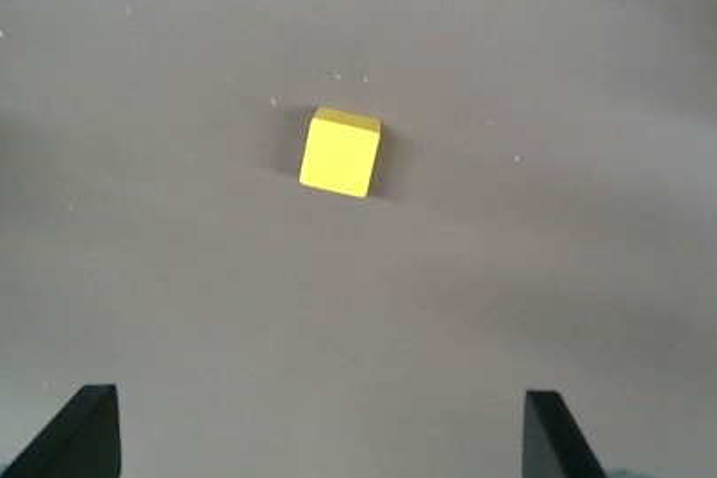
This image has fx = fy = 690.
How far must the fingertips go to be at the yellow block seen at (x=343, y=140) (cm)? No need to be exact. Format: JSON
Answer:
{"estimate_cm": 33}
